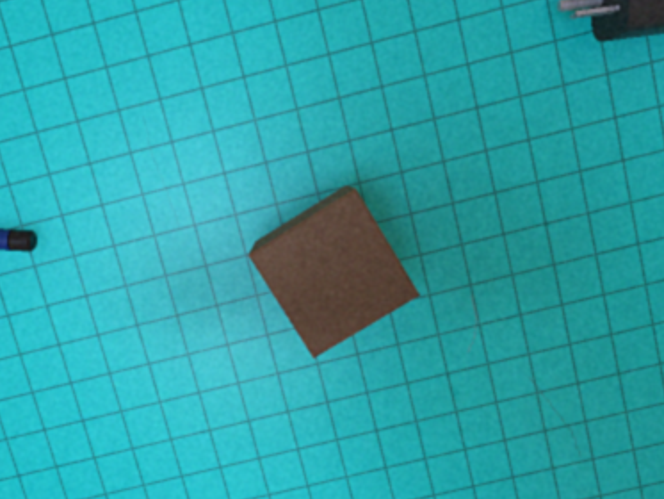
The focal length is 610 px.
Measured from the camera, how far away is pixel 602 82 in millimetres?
265

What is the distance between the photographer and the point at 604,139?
0.268 meters

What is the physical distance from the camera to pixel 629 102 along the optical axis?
267 mm

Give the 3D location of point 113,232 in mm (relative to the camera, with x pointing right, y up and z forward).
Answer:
(-96, 7, 260)

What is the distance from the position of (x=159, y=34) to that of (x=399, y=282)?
0.470 feet

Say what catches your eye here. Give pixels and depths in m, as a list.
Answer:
- cube (332, 271): 0.222 m

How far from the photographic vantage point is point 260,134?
0.849 feet

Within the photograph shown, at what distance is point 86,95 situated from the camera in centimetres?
25.2

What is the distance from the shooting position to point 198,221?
0.262 metres

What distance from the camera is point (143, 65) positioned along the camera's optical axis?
25.2 centimetres

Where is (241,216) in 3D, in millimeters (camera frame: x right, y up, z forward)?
(-40, 14, 263)

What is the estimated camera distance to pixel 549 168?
26.9 cm
